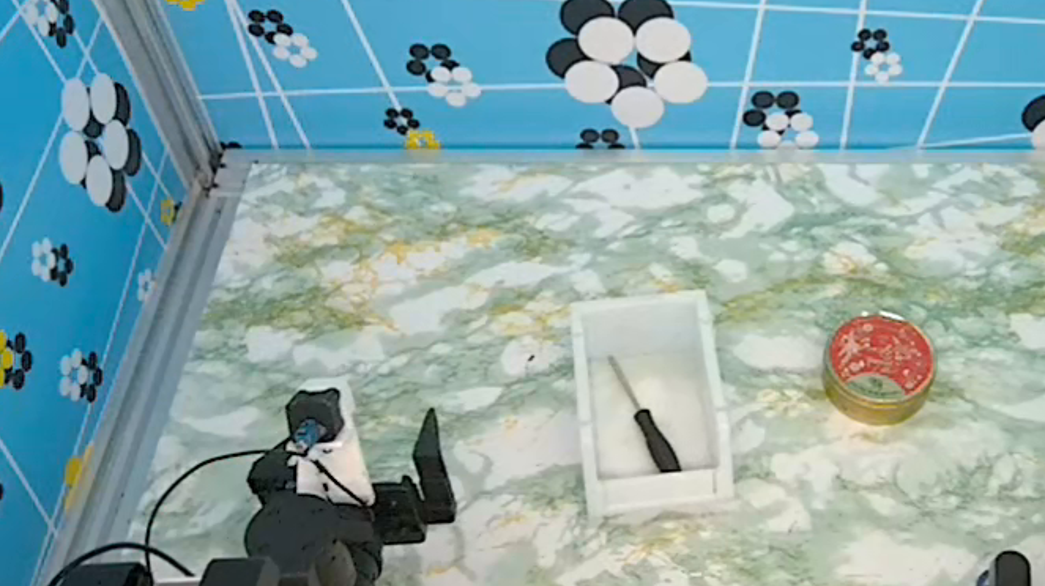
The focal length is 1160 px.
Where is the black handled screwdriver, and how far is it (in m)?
(665, 459), 0.983 m
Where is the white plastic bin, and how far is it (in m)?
(632, 353), 1.095 m
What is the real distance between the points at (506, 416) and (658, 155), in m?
0.35
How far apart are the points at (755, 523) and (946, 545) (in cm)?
15.7
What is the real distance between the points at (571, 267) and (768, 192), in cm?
22.1
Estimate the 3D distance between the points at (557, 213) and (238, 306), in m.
0.32
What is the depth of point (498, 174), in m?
1.22
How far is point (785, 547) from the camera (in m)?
0.95
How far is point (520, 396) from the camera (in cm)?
104.2
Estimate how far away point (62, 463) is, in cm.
103.3
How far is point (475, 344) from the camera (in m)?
1.08
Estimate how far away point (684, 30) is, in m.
1.15
